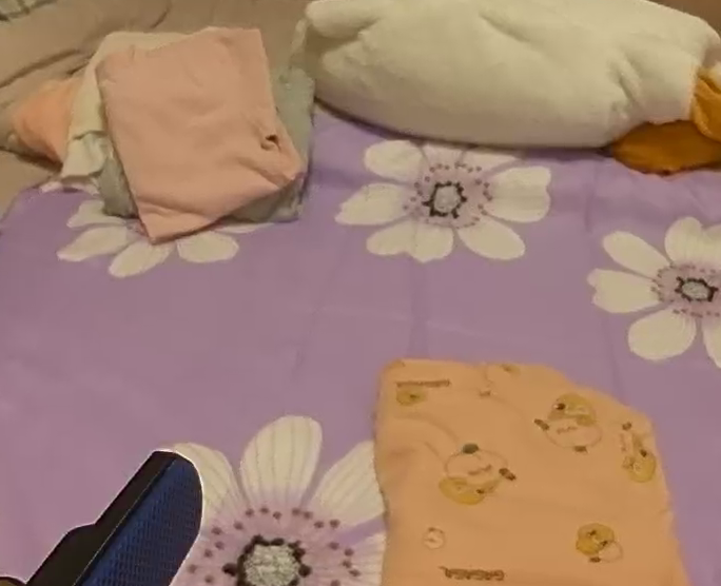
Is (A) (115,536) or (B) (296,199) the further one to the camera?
(B) (296,199)

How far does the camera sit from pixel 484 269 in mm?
658

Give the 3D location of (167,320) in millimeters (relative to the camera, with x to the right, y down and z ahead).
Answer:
(-177, 26, 577)

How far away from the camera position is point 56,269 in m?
0.64

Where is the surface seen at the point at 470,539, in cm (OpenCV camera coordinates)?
(6.0, 14.3, 35.5)

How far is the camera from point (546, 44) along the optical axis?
26.77 inches

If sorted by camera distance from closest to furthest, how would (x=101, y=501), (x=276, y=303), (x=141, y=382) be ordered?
1. (x=101, y=501)
2. (x=141, y=382)
3. (x=276, y=303)

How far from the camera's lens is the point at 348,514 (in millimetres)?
404

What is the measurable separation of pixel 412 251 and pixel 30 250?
43.5 cm

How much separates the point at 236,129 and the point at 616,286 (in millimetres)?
451

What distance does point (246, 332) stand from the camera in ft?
1.86

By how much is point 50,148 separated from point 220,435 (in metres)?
0.56

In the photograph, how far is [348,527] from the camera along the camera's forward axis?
394 mm

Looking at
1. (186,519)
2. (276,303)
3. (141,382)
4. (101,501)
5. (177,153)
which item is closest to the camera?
(186,519)

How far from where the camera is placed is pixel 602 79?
26.82 inches

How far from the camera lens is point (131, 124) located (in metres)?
0.70

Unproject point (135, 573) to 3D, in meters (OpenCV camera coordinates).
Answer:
(-0.038, 0.045, 0.094)

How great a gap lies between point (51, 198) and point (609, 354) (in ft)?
2.24

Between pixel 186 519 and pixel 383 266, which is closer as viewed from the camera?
pixel 186 519

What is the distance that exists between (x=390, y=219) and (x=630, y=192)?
28.7 cm

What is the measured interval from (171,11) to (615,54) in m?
0.99

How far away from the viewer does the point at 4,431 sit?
448 millimetres

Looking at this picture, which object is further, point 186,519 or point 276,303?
point 276,303
